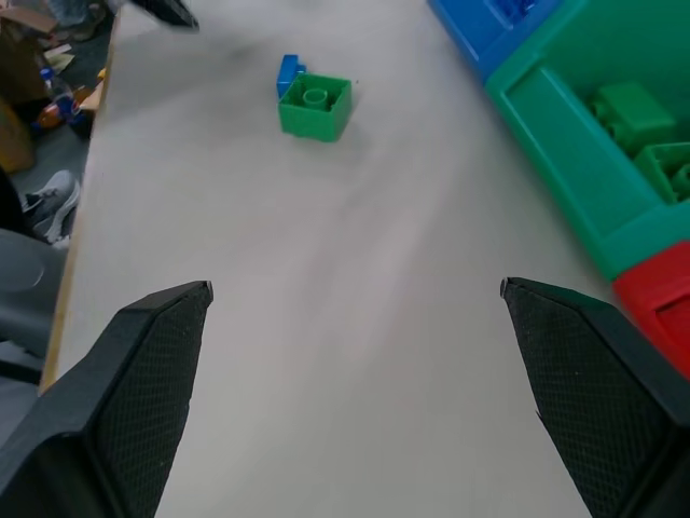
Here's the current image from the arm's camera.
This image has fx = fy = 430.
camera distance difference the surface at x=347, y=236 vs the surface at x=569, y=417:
14 centimeters
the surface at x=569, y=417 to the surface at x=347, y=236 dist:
15 centimeters
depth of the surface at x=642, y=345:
7 centimeters
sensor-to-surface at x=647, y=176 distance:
16 centimeters
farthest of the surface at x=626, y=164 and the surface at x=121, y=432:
the surface at x=626, y=164
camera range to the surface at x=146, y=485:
7 centimeters
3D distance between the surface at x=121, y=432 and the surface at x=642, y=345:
8 centimeters
